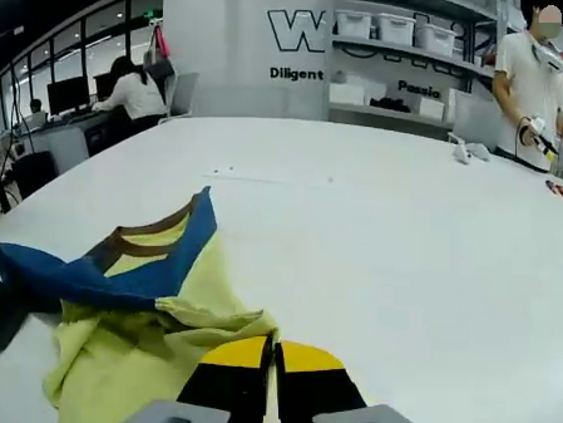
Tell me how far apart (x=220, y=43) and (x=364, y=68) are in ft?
4.644

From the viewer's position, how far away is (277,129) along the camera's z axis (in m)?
0.858

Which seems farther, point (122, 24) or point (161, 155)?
point (122, 24)

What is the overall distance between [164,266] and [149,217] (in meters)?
0.142

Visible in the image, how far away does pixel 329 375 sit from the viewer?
0.250ft

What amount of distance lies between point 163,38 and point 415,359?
9.646 ft

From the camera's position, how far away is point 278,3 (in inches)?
81.05

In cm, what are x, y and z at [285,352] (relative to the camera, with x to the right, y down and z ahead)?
(0.2, 5.5, 9.3)

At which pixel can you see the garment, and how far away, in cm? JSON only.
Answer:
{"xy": [134, 319], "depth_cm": 18.7}

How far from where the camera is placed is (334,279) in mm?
278

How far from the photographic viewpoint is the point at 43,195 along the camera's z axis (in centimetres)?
44.2

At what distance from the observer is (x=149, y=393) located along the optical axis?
0.463 feet

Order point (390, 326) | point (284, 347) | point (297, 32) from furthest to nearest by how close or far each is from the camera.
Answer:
point (297, 32)
point (390, 326)
point (284, 347)

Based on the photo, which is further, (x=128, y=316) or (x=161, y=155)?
(x=161, y=155)

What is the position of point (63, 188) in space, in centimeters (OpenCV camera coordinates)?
(-50.9, -5.8, 46.6)

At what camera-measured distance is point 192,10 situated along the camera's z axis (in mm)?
1967

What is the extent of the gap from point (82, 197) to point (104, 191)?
5.4 centimetres

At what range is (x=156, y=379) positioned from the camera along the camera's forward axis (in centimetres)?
15.3
